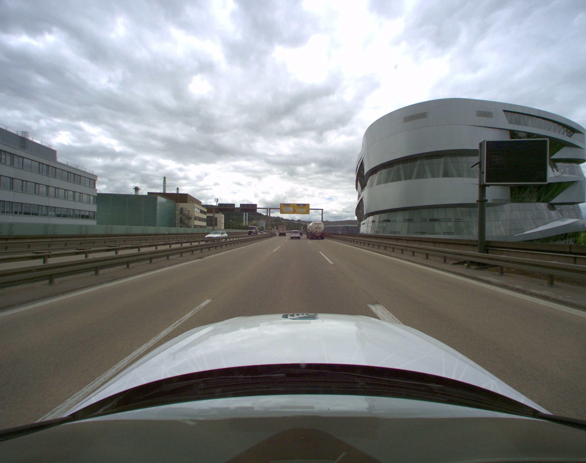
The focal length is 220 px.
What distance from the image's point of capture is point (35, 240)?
18.6 metres

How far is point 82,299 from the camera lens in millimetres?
5175

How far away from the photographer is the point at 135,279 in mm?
7261

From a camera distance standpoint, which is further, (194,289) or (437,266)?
(437,266)

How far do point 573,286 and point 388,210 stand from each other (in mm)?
64211

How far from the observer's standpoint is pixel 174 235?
130 ft

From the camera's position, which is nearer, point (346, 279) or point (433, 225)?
point (346, 279)

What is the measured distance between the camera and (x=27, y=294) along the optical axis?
17.1ft

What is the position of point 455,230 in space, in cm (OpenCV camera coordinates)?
(4149, 17, 5736)

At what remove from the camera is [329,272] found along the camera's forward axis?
8.04m

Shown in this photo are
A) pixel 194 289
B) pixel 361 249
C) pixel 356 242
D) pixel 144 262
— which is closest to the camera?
pixel 194 289

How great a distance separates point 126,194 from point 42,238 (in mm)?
72516

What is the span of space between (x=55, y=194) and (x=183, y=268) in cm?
5234

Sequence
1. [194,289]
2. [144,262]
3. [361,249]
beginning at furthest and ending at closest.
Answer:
1. [361,249]
2. [144,262]
3. [194,289]

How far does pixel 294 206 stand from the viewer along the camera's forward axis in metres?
59.9

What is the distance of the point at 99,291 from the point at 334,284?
626cm

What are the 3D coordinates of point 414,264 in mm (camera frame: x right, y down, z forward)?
(5073, 1487, 9514)

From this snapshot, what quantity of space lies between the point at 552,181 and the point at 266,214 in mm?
54927

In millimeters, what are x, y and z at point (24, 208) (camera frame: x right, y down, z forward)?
(-44240, -3538, 35537)

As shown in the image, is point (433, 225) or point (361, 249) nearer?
point (361, 249)

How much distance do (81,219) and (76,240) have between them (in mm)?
37562

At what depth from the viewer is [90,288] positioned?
612cm

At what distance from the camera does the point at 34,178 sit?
3716 cm
